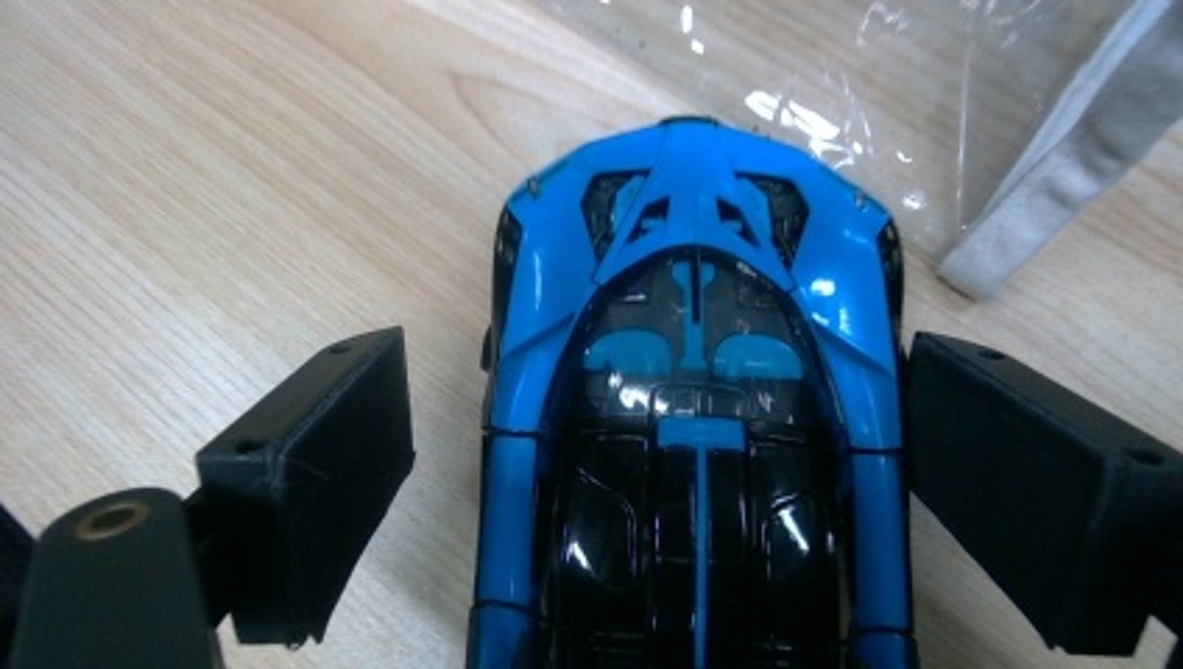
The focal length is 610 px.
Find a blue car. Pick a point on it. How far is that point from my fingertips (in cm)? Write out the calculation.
Where the fingertips would meet: at (638, 369), depth ≈ 11.2 cm
Blue car: at (696, 494), depth ≈ 7.2 cm
Ahead = object depth - fingertip depth = 7.2 - 11.2 = -4.0 cm
Right of the fingertips ≈ 0.4 cm
Down from the fingertips ≈ 1.3 cm
Distance = √(ahead² + right² + down²) = √((-4.0)² + 0.4² + 1.3²) = 4.2 cm
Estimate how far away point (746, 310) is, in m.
0.097
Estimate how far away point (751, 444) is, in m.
0.083
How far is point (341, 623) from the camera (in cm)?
10.9
